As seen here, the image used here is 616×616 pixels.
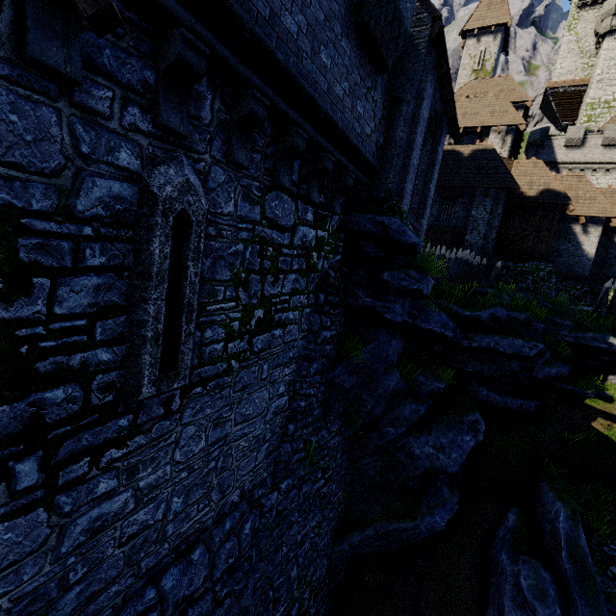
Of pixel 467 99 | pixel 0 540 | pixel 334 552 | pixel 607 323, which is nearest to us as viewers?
pixel 0 540

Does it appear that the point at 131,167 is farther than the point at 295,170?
No

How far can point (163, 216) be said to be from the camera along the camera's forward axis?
3.24 metres

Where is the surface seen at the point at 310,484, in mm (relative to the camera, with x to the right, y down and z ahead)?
(63, 4610, 8039)

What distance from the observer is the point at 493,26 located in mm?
27500

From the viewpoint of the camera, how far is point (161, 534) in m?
4.45

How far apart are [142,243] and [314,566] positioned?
982 centimetres

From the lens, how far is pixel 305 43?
4176 mm

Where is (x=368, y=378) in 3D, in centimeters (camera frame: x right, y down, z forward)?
(179, 210, 915)

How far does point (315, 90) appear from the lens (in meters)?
4.59

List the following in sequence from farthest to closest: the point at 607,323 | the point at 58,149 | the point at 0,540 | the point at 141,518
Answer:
1. the point at 607,323
2. the point at 141,518
3. the point at 0,540
4. the point at 58,149

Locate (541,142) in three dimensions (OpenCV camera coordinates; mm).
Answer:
(25103, -17753, 33125)

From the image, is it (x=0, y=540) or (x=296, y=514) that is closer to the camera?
(x=0, y=540)

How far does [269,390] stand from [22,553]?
12.6ft

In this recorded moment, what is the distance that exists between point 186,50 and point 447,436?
11413mm

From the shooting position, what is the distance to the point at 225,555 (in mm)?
5402

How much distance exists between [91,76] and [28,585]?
4.80 m

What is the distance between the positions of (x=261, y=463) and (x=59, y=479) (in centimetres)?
406

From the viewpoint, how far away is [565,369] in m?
13.6

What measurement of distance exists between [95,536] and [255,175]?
495 cm

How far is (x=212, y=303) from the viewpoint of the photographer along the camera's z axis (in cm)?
430

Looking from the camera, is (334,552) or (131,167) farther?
(334,552)

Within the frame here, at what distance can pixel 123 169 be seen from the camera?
2949 millimetres
